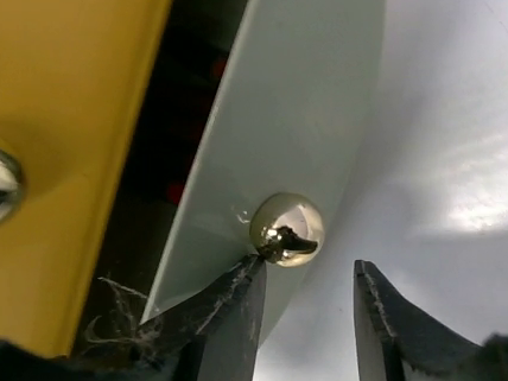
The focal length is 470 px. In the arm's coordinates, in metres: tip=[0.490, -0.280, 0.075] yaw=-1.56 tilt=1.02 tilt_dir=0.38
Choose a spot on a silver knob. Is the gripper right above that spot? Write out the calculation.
Silver knob: pixel (287, 228)
Going straight down, the gripper lands at: (306, 267)
Offset right in the image ~ 0.006 m (as if seen from straight overhead; perspective puts the point's pixel left of the landing spot)
Offset up in the image ~ 0.012 m
Image right, in the arm's axes = (cos(yaw), sin(yaw)) = (cos(-1.56), sin(-1.56)) = (0.011, -1.000)
Image up, in the arm's axes = (-sin(yaw), cos(yaw)) = (1.000, 0.011)
Move = offset right * image right + offset up * image up = 0.006 * (0.011, -1.000) + 0.012 * (1.000, 0.011) = (0.012, -0.006) m
Target = tip + move = (0.490, -0.280) + (0.012, -0.006) = (0.502, -0.286) m
Length of the move = sqrt(0.012**2 + (-0.006)**2) = 0.013 m
Lined up (within 0.02 m)? 0.013 < 0.02, so yes
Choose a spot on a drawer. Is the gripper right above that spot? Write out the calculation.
Drawer: pixel (290, 93)
Going straight down, the gripper lands at: (306, 267)
Offset right in the image ~ 0.014 m (as if seen from straight overhead; perspective puts the point's pixel left of the landing spot)
Offset up in the image ~ 0.046 m
Image right, in the arm's axes = (cos(yaw), sin(yaw)) = (cos(-1.56), sin(-1.56)) = (0.011, -1.000)
Image up, in the arm's axes = (-sin(yaw), cos(yaw)) = (1.000, 0.011)
Move = offset right * image right + offset up * image up = 0.014 * (0.011, -1.000) + 0.046 * (1.000, 0.011) = (0.046, -0.013) m
Target = tip + move = (0.490, -0.280) + (0.046, -0.013) = (0.536, -0.293) m
Length of the move = sqrt(0.046**2 + (-0.013)**2) = 0.048 m
Lined up (within 0.02 m)? 0.048 >= 0.02, so no
